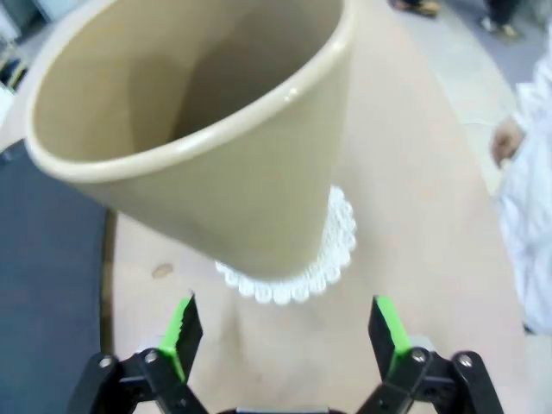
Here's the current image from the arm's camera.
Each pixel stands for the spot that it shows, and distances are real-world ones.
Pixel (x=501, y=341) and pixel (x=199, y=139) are 0.207 meters apart.
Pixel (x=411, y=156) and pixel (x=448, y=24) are 1.921 meters apart.
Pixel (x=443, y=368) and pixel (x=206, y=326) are 0.145 meters apart.
